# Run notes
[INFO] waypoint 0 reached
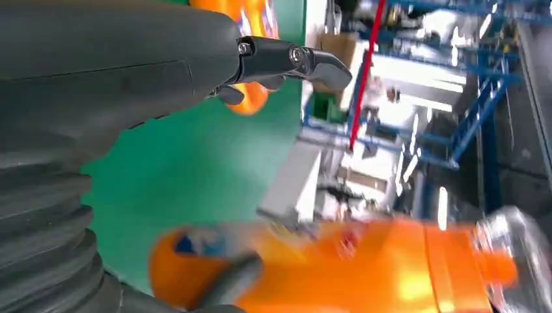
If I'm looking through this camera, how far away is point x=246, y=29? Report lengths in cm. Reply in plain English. Point x=246, y=29 sits about 41.5cm away.
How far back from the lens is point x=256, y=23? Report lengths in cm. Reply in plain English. About 43.4cm from the camera.
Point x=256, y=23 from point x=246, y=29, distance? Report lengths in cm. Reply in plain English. Somewhere around 2.8cm.
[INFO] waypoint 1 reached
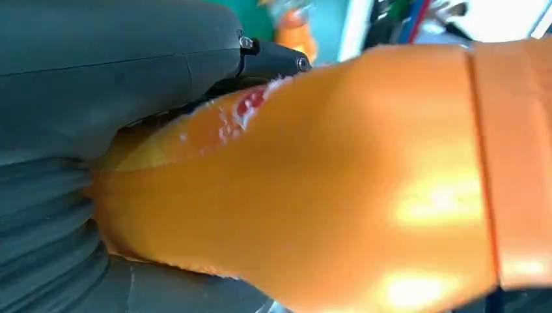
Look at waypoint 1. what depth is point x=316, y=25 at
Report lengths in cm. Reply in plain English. Close to 54.2cm.
